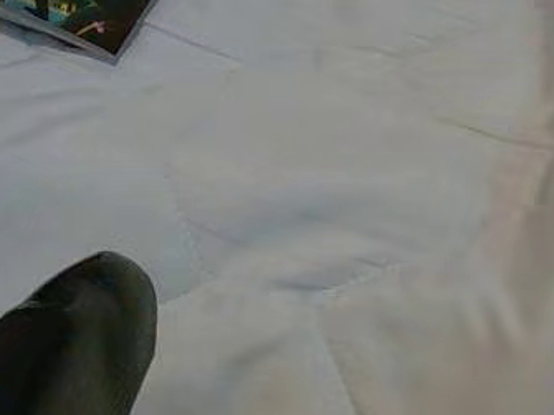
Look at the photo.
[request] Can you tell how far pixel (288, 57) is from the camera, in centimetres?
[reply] 25.8 centimetres
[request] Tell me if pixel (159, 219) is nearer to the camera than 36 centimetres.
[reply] Yep
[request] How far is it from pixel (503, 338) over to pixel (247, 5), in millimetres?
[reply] 162 millimetres
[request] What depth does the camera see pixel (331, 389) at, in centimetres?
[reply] 19.6 centimetres
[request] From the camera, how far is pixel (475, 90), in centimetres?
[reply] 26.0 centimetres
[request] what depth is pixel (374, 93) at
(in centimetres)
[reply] 25.2 centimetres
